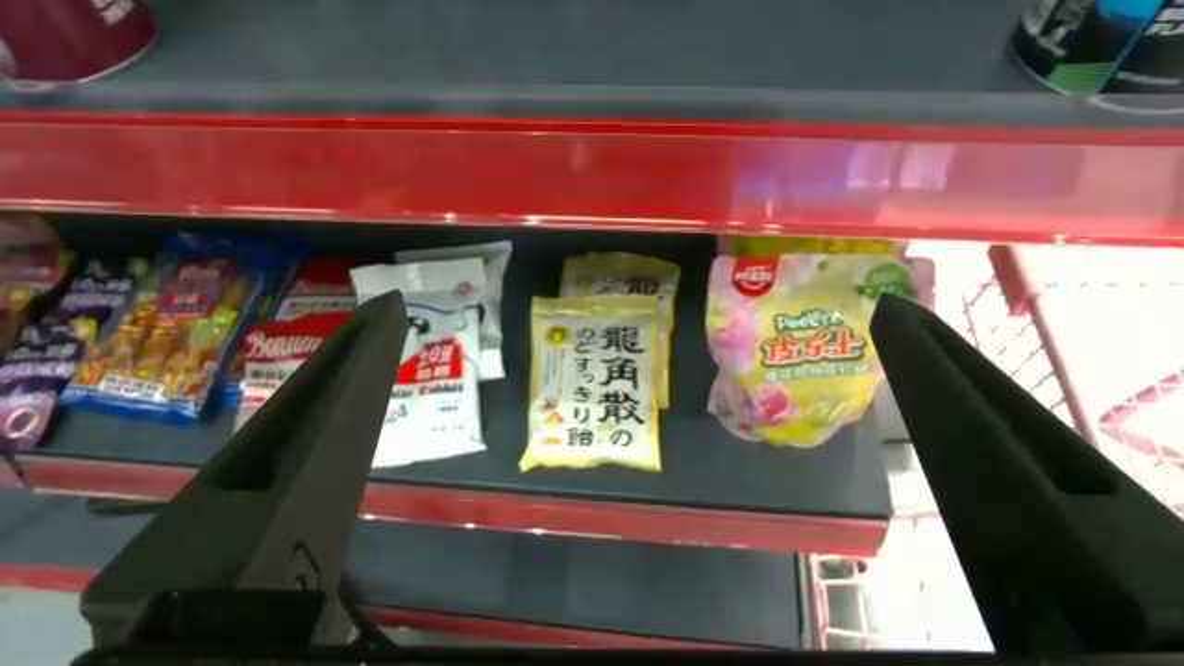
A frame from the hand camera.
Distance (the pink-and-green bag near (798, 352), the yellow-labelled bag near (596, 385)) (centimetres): 20
